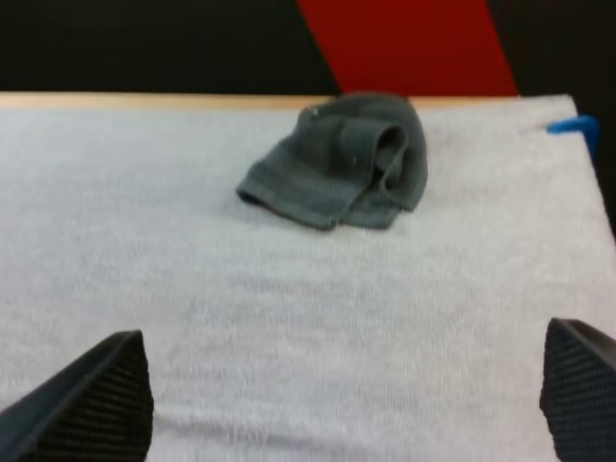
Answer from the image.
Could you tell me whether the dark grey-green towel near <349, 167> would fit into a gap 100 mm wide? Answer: no
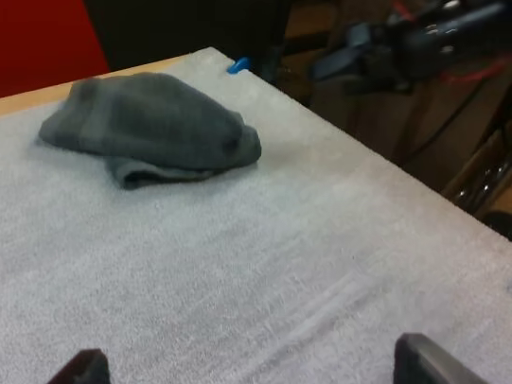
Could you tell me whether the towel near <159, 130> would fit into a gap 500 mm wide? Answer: yes
